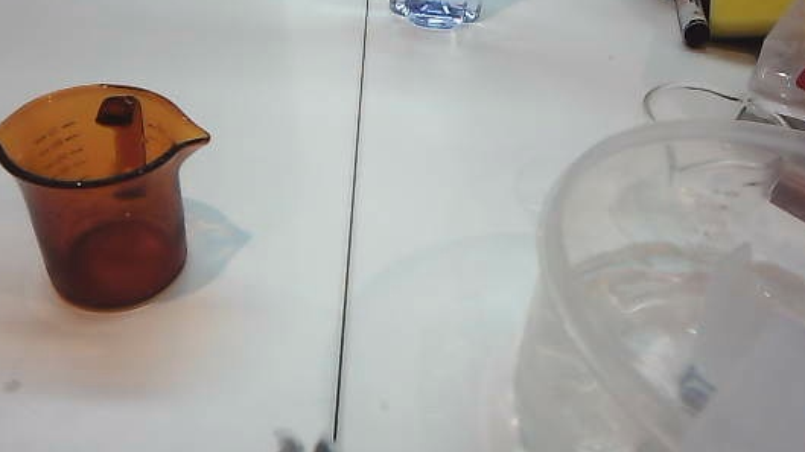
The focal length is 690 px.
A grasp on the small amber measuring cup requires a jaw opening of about 6.4 cm.
